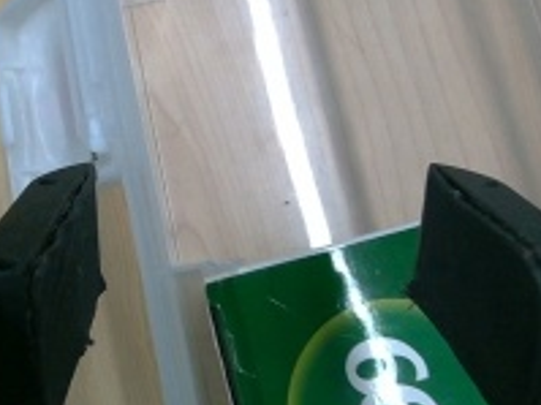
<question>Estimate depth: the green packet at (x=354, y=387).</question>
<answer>15.2 cm</answer>
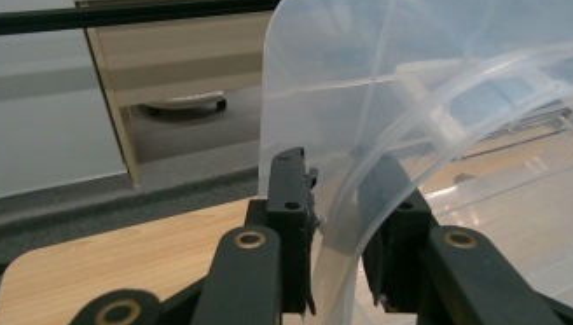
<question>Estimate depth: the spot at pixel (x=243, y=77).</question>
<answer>140.5 cm</answer>
